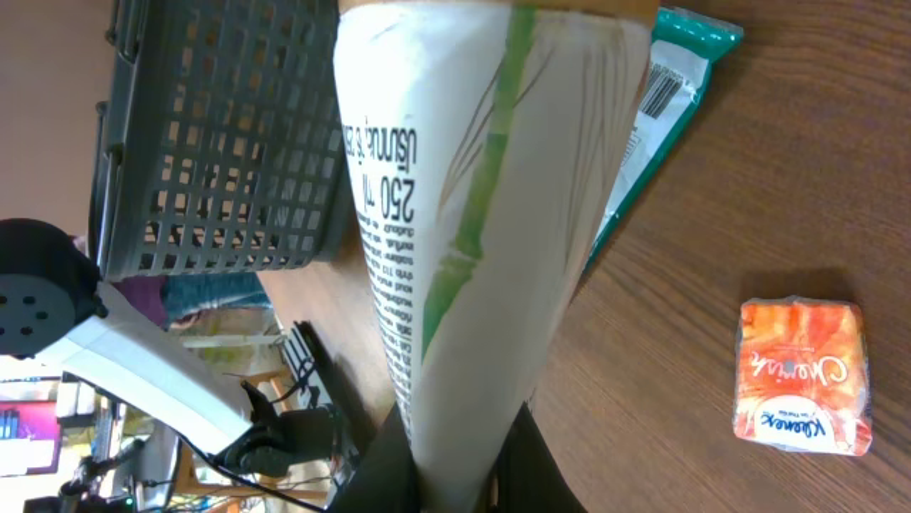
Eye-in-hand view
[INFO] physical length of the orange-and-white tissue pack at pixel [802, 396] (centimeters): 7.6
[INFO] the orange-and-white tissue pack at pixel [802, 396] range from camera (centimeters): 23.2
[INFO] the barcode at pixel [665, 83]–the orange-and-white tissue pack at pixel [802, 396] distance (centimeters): 20.6
